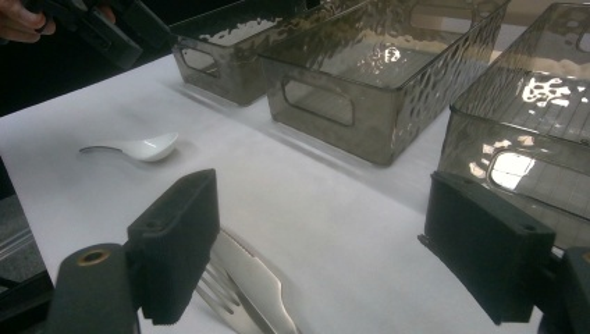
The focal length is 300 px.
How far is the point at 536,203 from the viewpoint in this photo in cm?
18.5

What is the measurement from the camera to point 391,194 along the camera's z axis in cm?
24.5

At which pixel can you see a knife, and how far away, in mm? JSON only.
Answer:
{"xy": [260, 288], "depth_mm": 190}

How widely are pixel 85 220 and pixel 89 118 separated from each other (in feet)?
0.65

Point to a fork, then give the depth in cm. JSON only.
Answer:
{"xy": [220, 292], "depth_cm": 19.5}

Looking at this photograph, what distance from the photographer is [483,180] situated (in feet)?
0.66

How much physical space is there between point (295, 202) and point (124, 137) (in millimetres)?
236

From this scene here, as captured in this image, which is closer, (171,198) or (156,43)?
(171,198)

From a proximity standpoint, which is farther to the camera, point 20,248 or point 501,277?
point 20,248

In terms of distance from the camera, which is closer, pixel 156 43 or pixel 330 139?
pixel 330 139

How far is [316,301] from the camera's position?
0.612 ft

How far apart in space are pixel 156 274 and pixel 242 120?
0.976 ft

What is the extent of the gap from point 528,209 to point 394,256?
8.8 centimetres

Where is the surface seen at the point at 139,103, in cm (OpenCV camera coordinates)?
(-21.3, -8.7, 41.5)

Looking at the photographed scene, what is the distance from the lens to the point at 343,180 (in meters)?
0.26

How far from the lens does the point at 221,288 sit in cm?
19.7

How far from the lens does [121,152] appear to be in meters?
0.33

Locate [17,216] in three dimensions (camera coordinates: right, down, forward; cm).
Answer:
(-108.5, 19.4, 117.6)

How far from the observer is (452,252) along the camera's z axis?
0.09 m
